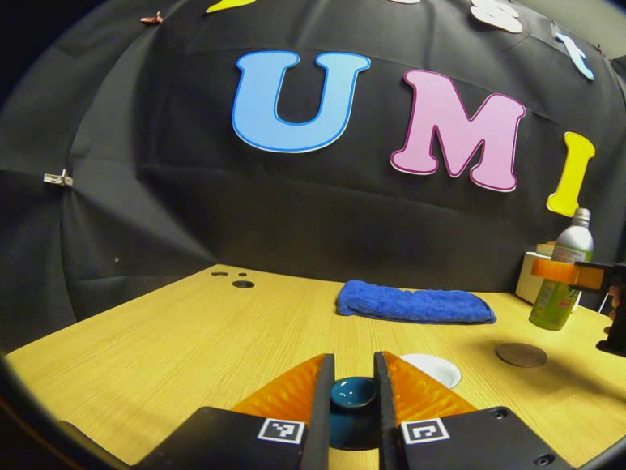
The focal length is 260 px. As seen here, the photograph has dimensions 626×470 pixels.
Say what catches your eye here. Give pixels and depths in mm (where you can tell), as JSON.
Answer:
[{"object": "silver water bottle", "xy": [552, 308]}, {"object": "round brown coaster", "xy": [521, 355], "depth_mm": 276}, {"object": "dark teal teacup lid", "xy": [354, 392]}, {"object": "folded blue towel", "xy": [414, 302], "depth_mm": 526}, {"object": "wooden table", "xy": [177, 346], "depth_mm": 283}]

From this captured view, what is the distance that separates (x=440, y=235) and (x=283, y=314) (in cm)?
46.6

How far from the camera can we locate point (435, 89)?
0.536 m

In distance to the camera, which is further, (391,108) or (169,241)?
(169,241)

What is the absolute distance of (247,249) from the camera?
0.709 m

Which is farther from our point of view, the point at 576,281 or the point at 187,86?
the point at 187,86

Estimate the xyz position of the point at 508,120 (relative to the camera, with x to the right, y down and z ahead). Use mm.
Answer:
(543, -389, 529)

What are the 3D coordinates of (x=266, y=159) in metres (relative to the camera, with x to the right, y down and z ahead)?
(-0.122, -0.210, 0.622)

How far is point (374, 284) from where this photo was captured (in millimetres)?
704

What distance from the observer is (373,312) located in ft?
1.592

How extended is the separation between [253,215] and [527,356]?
69.6 cm

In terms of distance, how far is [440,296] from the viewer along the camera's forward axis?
575 mm

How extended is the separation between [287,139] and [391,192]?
11.65 inches

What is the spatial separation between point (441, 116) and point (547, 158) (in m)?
0.406

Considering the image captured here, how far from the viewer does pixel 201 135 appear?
59.9 cm

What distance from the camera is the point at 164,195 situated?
65.2 cm

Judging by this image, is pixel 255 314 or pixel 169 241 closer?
pixel 255 314

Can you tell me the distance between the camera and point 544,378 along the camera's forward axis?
196 millimetres
